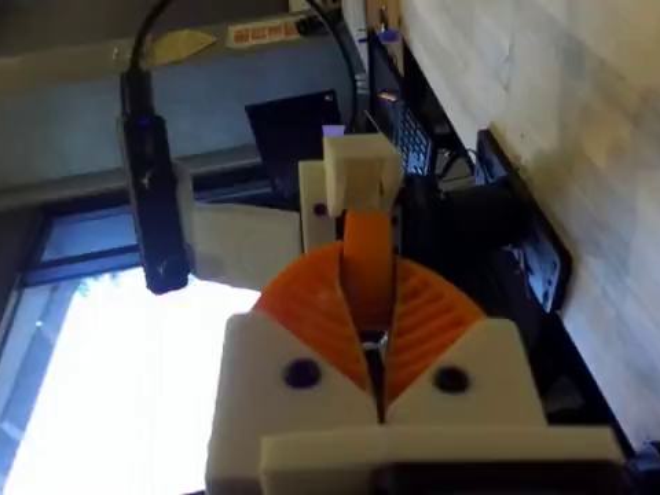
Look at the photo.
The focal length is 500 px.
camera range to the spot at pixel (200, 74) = 2341 mm
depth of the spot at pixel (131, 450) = 2086 mm
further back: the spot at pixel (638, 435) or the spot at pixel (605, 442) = the spot at pixel (638, 435)
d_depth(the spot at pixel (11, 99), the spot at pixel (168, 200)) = 1933 mm
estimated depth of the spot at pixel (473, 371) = 141 mm
